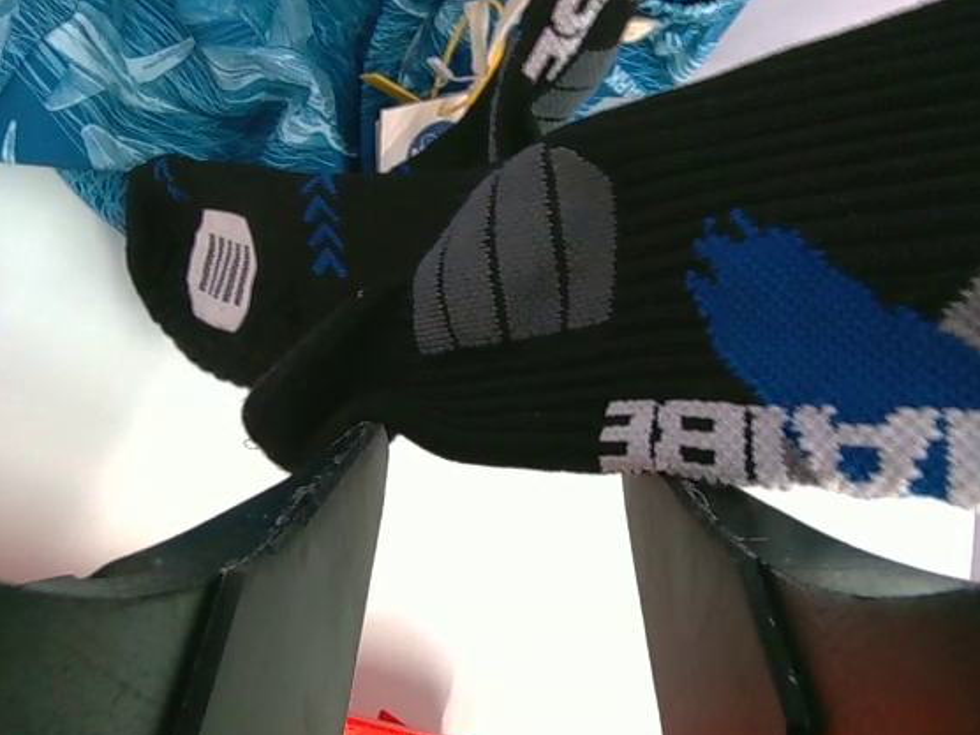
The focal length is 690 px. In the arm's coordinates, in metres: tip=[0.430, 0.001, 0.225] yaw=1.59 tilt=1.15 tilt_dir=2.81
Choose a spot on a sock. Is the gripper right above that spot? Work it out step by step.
Sock: at (779, 272)
Spot straight below the gripper: (501, 438)
Offset right in the picture: about -0.008 m (as if seen from straight overhead; perspective puts the point's pixel right of the landing spot)
Offset up in the picture: about 0.019 m
Picture right, in the arm's axes = (cos(yaw), sin(yaw)) = (cos(1.59), sin(1.59)) = (-0.019, 1.000)
Picture up, in the arm's axes = (-sin(yaw), cos(yaw)) = (-1.000, -0.019)
Move = offset right * picture right + offset up * picture up = -0.008 * (-0.019, 1.000) + 0.019 * (-1.000, -0.019) = (-0.019, -0.008) m
New position = tip + move = (0.430, 0.001) + (-0.019, -0.008) = (0.411, -0.007) m
Length of the move = sqrt((-0.019)^2 + (-0.008)^2) = 0.021 m
Lined up (within 0.02 m)? 0.021 >= 0.02, so no
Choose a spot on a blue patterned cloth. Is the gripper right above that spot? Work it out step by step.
Blue patterned cloth: at (103, 50)
Spot straight below the gripper: (501, 438)
Offset right in the picture: about -0.070 m
Offset up in the picture: about 0.133 m
Picture right, in the arm's axes = (cos(yaw), sin(yaw)) = (cos(1.59), sin(1.59)) = (-0.019, 1.000)
Picture up, in the arm's axes = (-sin(yaw), cos(yaw)) = (-1.000, -0.019)
Move = offset right * picture right + offset up * picture up = -0.070 * (-0.019, 1.000) + 0.133 * (-1.000, -0.019) = (-0.132, -0.073) m
New position = tip + move = (0.430, 0.001) + (-0.132, -0.073) = (0.298, -0.072) m
Length of the move = sqrt((-0.132)^2 + (-0.073)^2) = 0.151 m
Lined up (within 0.02 m)? 0.151 >= 0.02, so no
